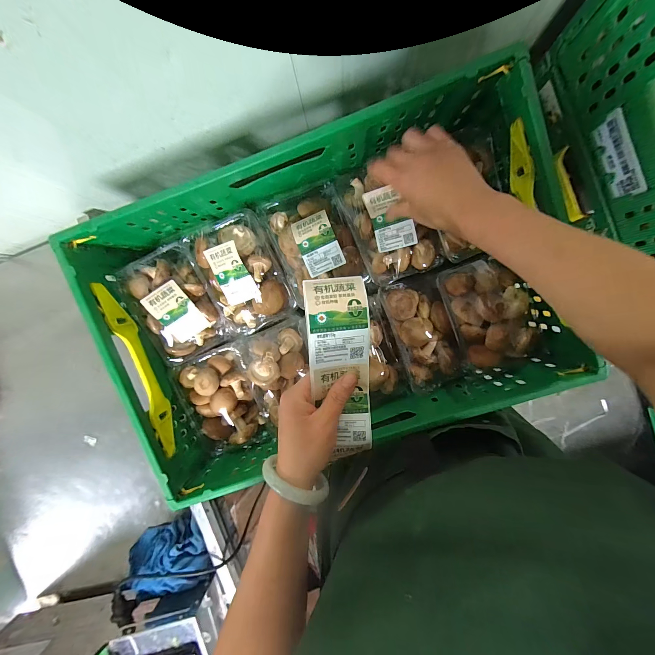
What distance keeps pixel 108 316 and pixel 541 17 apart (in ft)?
2.50

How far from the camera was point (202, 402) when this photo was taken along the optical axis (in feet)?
1.63

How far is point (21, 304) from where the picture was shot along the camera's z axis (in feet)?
1.99

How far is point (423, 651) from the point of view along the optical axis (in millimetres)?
163

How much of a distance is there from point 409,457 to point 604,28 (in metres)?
0.57

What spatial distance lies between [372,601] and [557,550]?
120 mm

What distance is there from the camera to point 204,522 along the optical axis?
1.773ft

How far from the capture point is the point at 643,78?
35.1 cm

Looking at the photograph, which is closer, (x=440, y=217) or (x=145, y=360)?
(x=440, y=217)

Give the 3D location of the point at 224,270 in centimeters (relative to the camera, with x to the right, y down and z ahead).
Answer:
(-15.1, -8.3, 44.4)

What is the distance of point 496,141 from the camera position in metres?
0.42

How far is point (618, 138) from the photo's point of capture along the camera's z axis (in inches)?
15.90

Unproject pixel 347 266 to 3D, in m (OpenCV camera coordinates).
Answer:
(0.030, -0.093, 0.459)

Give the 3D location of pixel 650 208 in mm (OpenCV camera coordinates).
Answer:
(427, -157, 400)

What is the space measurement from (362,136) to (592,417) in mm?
1441

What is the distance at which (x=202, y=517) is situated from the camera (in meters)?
0.54

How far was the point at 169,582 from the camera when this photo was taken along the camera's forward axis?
0.52 meters

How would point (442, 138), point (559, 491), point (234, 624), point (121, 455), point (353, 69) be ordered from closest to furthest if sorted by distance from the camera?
1. point (559, 491)
2. point (234, 624)
3. point (442, 138)
4. point (353, 69)
5. point (121, 455)

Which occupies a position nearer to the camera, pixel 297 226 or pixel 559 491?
pixel 559 491

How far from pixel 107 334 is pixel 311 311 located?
0.31 m

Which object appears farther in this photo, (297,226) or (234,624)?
(297,226)

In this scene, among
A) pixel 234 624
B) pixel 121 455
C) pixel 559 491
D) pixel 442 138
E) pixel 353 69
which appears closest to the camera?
pixel 559 491

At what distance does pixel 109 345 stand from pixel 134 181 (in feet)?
0.91
